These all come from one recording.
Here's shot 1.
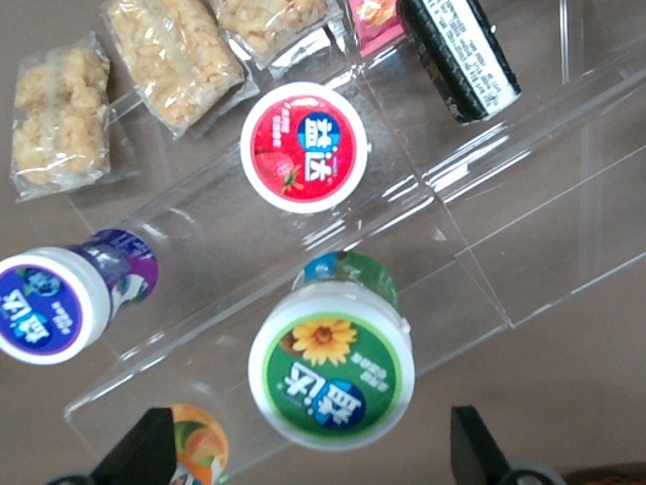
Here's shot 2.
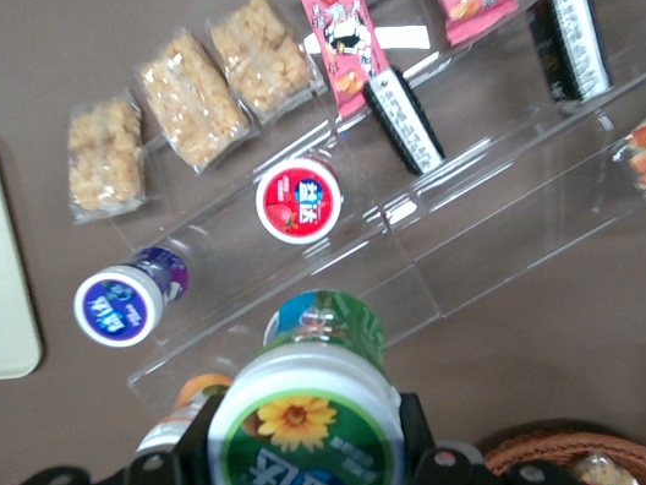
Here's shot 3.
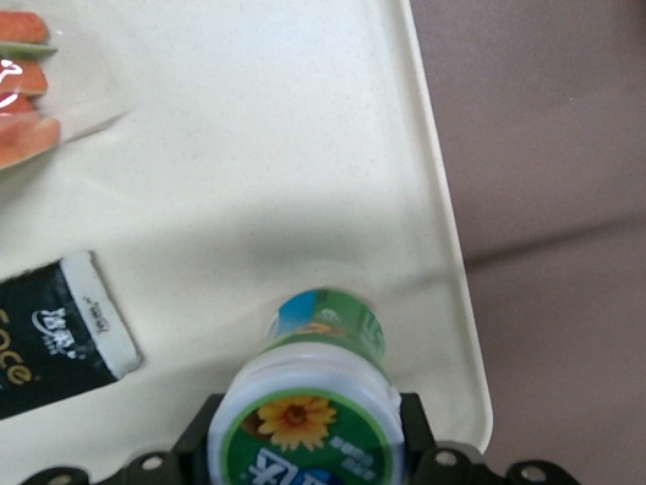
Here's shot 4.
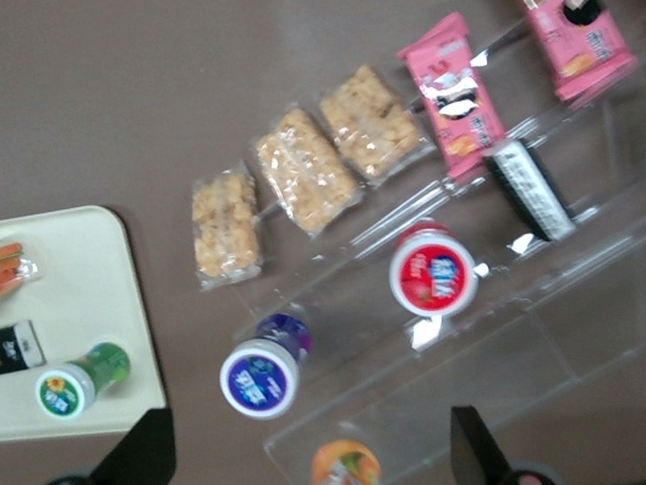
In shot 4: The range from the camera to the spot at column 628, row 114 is 42 centimetres.
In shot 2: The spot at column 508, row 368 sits 50 centimetres from the camera.
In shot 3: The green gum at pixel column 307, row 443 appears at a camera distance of 13 centimetres.
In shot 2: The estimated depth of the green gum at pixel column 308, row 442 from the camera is 12 centimetres.
